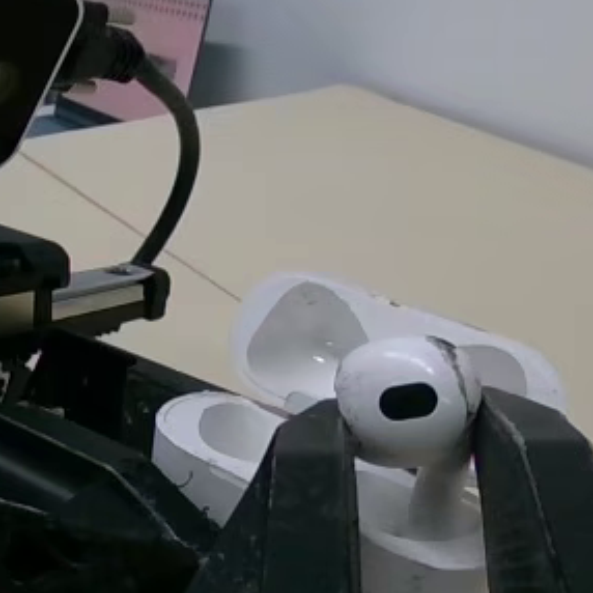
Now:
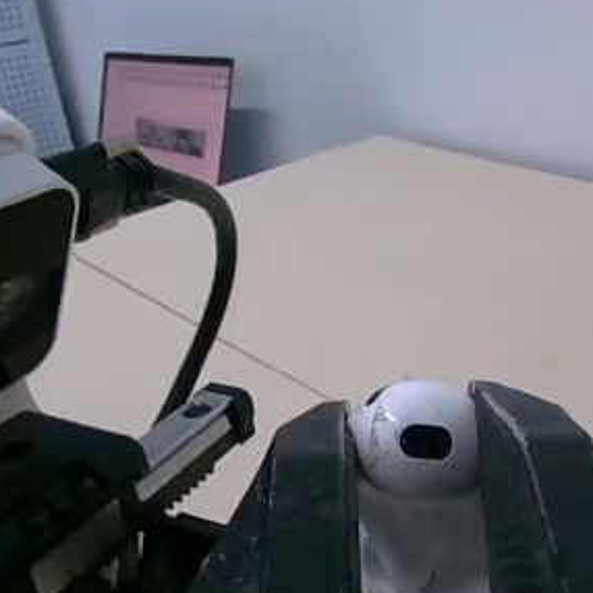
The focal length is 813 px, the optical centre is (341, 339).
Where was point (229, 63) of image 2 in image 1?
out of view
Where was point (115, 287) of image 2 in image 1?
[65, 190]
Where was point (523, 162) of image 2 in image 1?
[487, 128]
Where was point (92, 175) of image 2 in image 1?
moved
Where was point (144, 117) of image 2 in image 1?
hidden
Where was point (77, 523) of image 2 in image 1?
out of view
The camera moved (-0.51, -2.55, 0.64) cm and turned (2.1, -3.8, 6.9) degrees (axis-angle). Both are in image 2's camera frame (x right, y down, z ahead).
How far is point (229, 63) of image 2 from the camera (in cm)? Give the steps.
Match in image 1: out of view, so can't triangulate
Depth by eye ≈ 103.7 cm
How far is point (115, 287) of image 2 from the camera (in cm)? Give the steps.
Match in image 1: (65, 190)
Lens distortion: small
With the camera's turn undone = (65, 190) rotated by (-2.1, 3.8, -6.9) degrees = (111, 253)
Shift in y = 253 - 287 = -34 px
Pixels from centre = 253 - 339 = -86 px
Depth = (focal length × move down - pixels from centre × move ahead) / shift = (813 × (-2.55) - (-86) × 0.64) / (-34) = (-2073.15 - (-55.04)) / (-34) = -2018.11 / (-34) = 59.4 cm
